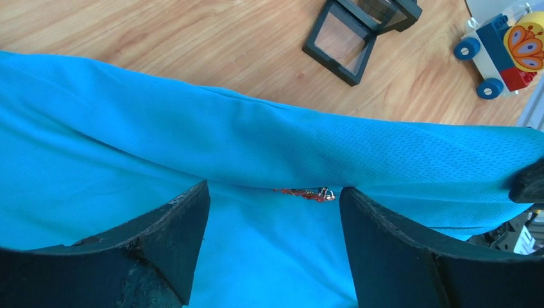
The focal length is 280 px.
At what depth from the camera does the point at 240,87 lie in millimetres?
244

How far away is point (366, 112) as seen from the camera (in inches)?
11.77

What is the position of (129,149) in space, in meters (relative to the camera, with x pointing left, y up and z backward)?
(0.101, 0.005, -0.189)

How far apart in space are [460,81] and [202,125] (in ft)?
1.208

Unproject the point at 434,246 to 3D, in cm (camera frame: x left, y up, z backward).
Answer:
(-4.2, -2.4, -7.3)

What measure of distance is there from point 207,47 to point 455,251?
0.231 metres

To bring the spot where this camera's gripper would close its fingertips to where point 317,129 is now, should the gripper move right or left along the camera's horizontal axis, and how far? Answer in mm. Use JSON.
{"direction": "right", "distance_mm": 20}

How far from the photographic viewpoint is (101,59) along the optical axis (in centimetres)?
20.3

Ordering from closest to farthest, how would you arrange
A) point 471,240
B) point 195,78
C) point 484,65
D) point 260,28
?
point 195,78 → point 260,28 → point 471,240 → point 484,65

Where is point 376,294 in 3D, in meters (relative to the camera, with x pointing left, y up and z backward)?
(-0.035, -0.048, -0.096)

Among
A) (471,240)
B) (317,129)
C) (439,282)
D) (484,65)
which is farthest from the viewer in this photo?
(484,65)

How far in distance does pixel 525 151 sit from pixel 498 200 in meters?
0.027

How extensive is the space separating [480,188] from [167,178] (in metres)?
0.191

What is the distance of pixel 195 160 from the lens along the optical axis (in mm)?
181

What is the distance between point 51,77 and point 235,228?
16.2cm

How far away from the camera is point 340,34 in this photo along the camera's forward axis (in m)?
0.298

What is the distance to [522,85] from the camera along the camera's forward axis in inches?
13.92

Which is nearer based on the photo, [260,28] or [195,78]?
[195,78]

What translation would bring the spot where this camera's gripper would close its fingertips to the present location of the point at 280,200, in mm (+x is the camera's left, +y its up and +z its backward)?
(-4, -20, -91)

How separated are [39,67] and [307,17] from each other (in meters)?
0.229

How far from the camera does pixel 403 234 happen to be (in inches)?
3.28

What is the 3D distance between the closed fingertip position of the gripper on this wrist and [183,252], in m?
0.058

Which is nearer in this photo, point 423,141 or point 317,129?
point 423,141

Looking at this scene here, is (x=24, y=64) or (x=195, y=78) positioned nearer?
(x=24, y=64)

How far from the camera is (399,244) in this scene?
0.079m

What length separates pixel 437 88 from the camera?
1.155 ft

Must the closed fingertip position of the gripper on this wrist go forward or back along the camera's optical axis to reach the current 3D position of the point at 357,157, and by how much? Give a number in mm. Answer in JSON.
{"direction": "back", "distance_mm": 26}
